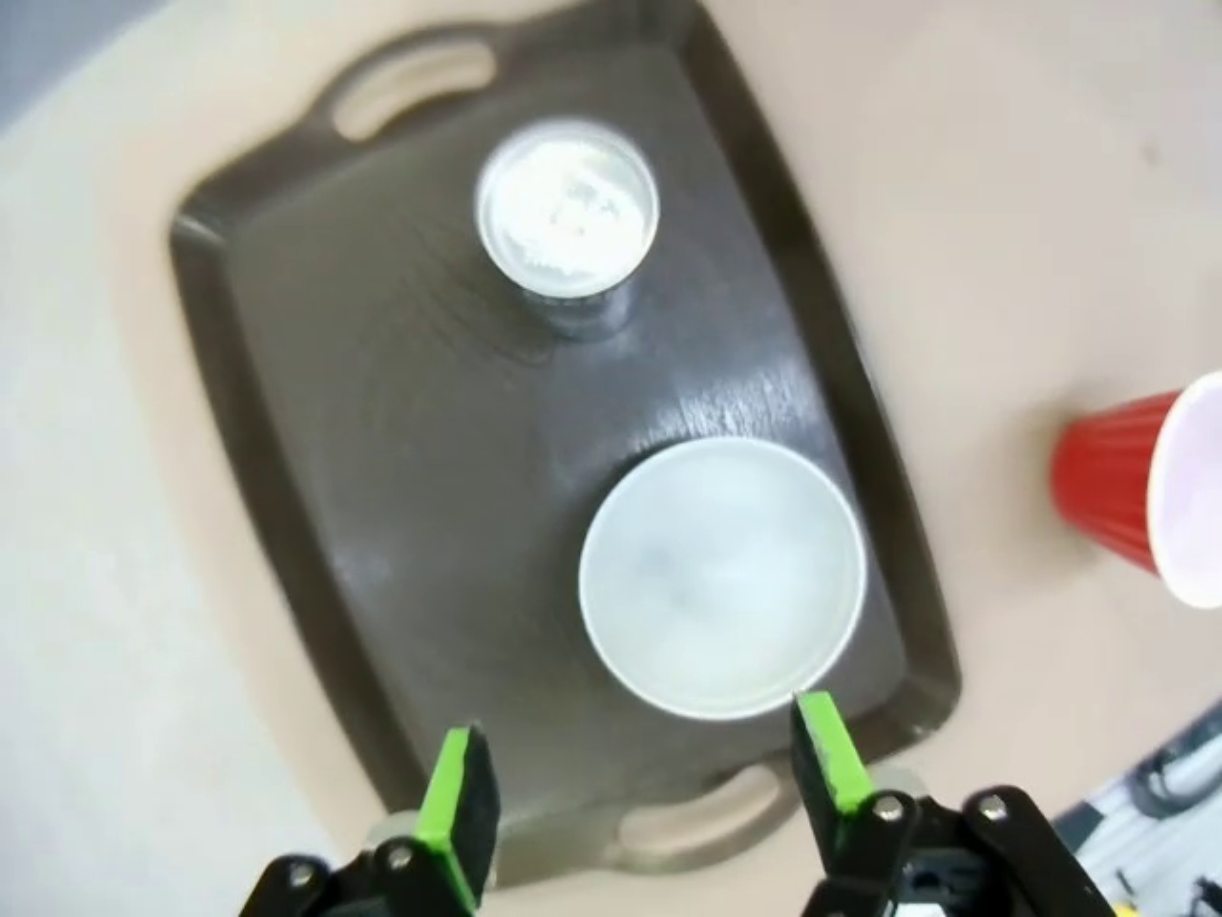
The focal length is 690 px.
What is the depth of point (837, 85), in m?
0.296
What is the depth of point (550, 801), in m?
0.331
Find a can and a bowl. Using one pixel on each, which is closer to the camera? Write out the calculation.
Can: at (568, 201), depth ≈ 18.6 cm
Bowl: at (720, 579), depth ≈ 31.1 cm
Comparison: 18.6 < 31.1
Answer: can
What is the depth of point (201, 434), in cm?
31.4
